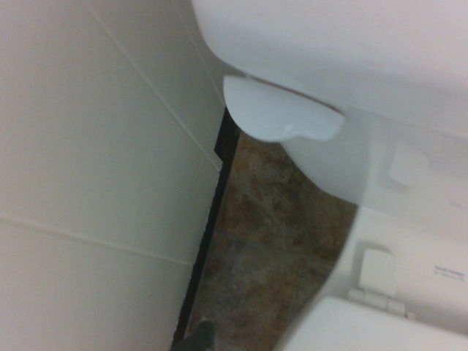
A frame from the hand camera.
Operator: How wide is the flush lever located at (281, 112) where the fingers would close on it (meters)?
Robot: 0.031 m
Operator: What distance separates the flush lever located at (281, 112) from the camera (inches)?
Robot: 10.0 in
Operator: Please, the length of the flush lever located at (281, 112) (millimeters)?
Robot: 68 mm
